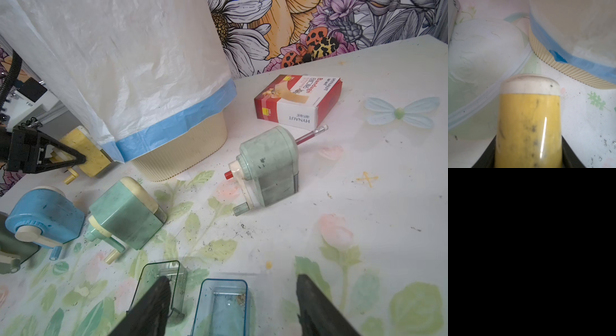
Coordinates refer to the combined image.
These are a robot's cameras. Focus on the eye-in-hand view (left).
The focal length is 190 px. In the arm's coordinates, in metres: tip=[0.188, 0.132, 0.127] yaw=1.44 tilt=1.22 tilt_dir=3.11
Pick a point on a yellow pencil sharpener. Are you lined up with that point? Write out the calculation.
Yellow pencil sharpener: pixel (86, 150)
Where the gripper would land if lowered vertically: (266, 321)
Error right in the picture ≈ -0.329 m
Error up in the picture ≈ 0.264 m
Picture right, in the arm's axes = (cos(yaw), sin(yaw)) = (cos(1.44), sin(1.44)) = (0.130, 0.991)
Picture up, in the arm's axes = (-sin(yaw), cos(yaw)) = (-0.991, 0.130)
Move = error right × picture right + error up × picture up = -0.329 × (0.130, 0.991) + 0.264 × (-0.991, 0.130) = (-0.304, -0.292) m
New position = tip + move = (0.188, 0.132) + (-0.304, -0.292) = (-0.116, -0.160) m
Length of the move = √((-0.304)² + (-0.292)²) = 0.422 m
Lined up (within 0.02 m)? 0.422 ≥ 0.02, so no
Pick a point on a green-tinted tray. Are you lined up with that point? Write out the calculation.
Green-tinted tray: pixel (172, 269)
Where the gripper would land if lowered vertically: (266, 321)
Error right in the picture ≈ -0.112 m
Error up in the picture ≈ 0.051 m
Picture right, in the arm's axes = (cos(yaw), sin(yaw)) = (cos(1.44), sin(1.44)) = (0.130, 0.991)
Picture up, in the arm's axes = (-sin(yaw), cos(yaw)) = (-0.991, 0.130)
Move = error right × picture right + error up × picture up = -0.112 × (0.130, 0.991) + 0.051 × (-0.991, 0.130) = (-0.065, -0.104) m
New position = tip + move = (0.188, 0.132) + (-0.065, -0.104) = (0.123, 0.028) m
Length of the move = √((-0.065)² + (-0.104)²) = 0.123 m
Lined up (within 0.02 m)? 0.123 ≥ 0.02, so no
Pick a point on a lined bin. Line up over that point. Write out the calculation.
Lined bin: pixel (131, 73)
Where the gripper would land if lowered vertically: (266, 321)
Error right in the picture ≈ -0.105 m
Error up in the picture ≈ 0.190 m
Picture right, in the arm's axes = (cos(yaw), sin(yaw)) = (cos(1.44), sin(1.44)) = (0.130, 0.991)
Picture up, in the arm's axes = (-sin(yaw), cos(yaw)) = (-0.991, 0.130)
Move = error right × picture right + error up × picture up = -0.105 × (0.130, 0.991) + 0.190 × (-0.991, 0.130) = (-0.202, -0.079) m
New position = tip + move = (0.188, 0.132) + (-0.202, -0.079) = (-0.014, 0.053) m
Length of the move = √((-0.202)² + (-0.079)²) = 0.217 m
Lined up before the move (within 0.02 m)? 0.217 ≥ 0.02, so no
